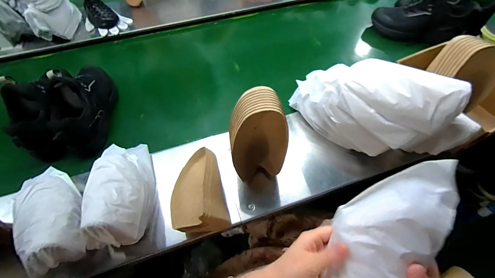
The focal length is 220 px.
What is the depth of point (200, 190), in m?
0.43
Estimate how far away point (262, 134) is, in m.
0.43
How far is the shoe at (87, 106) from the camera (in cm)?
61.8
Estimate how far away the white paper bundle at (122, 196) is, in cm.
46.3
